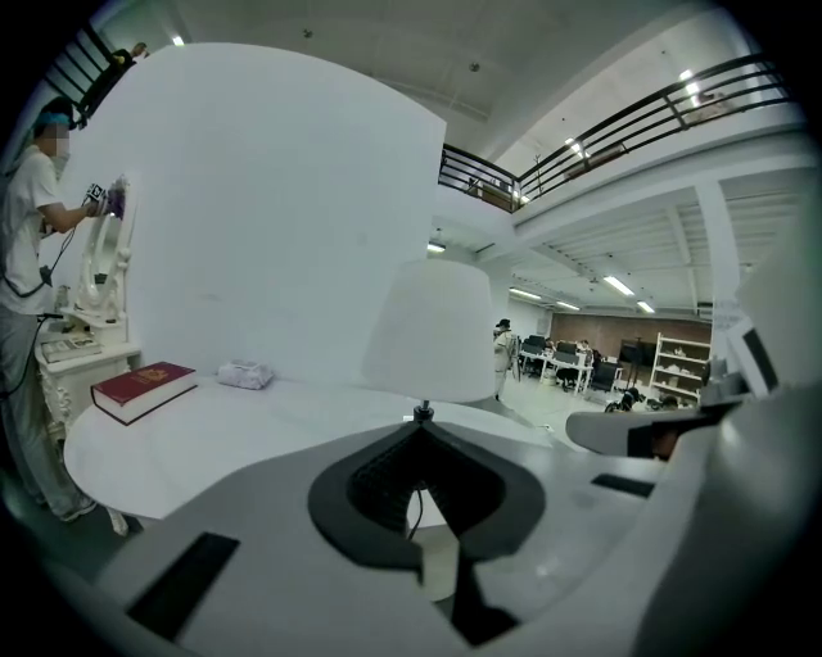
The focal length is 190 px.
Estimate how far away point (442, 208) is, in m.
2.412
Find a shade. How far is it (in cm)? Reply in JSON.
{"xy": [427, 332], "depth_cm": 23.6}
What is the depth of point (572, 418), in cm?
12.6
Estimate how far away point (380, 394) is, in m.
0.688
